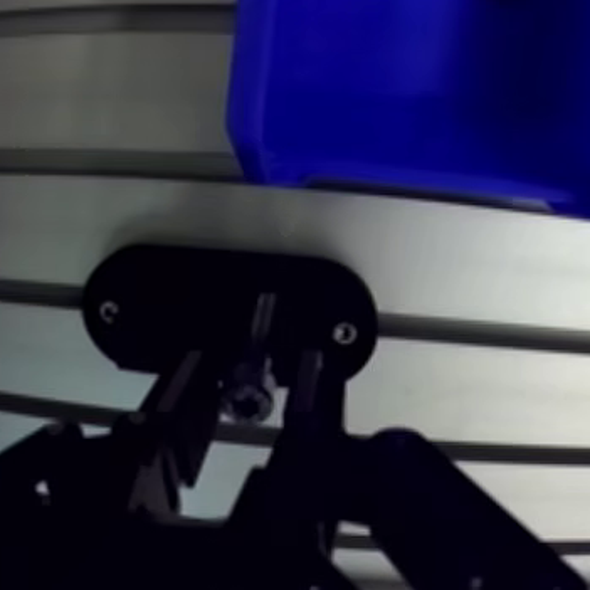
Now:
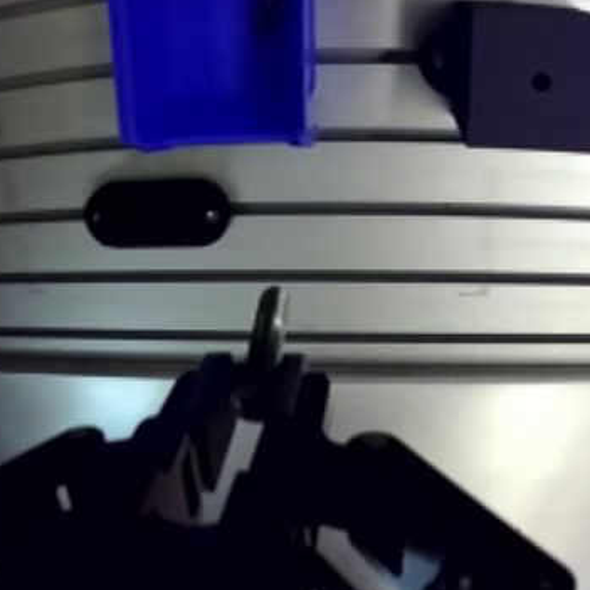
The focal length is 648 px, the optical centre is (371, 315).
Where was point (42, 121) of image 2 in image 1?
[26, 107]
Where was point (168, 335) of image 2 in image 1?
hidden
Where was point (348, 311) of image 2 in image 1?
[538, 510]
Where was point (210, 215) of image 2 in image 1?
[342, 333]
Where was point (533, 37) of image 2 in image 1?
out of view
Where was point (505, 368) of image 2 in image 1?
out of view
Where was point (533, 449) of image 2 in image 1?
out of view
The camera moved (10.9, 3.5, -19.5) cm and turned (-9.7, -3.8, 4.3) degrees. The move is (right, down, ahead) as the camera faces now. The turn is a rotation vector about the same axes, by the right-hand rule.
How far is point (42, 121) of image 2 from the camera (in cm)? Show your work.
In image 1: (26, 107)
Lens distortion: too large to triangulate
Depth: about 38.3 cm
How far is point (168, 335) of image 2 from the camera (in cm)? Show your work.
In image 1: hidden, so can't triangulate
Depth: about 47.1 cm
